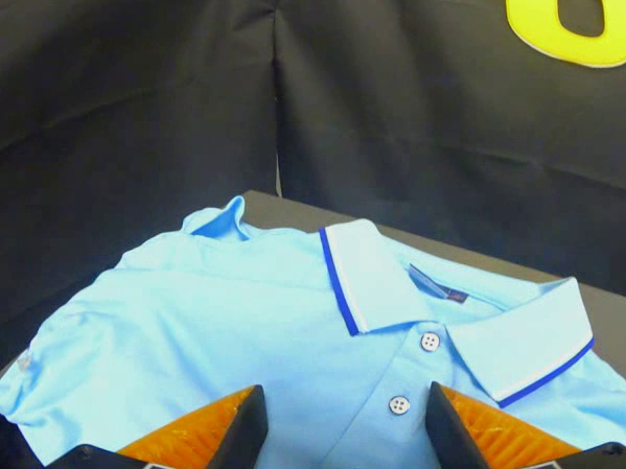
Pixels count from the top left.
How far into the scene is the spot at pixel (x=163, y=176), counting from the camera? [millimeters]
637 mm
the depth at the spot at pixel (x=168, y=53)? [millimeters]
519 mm
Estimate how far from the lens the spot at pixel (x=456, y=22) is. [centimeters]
52 cm
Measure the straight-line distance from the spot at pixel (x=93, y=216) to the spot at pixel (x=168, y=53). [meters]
0.38 m
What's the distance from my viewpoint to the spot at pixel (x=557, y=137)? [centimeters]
54 cm
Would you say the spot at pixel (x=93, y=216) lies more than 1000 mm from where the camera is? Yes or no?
no
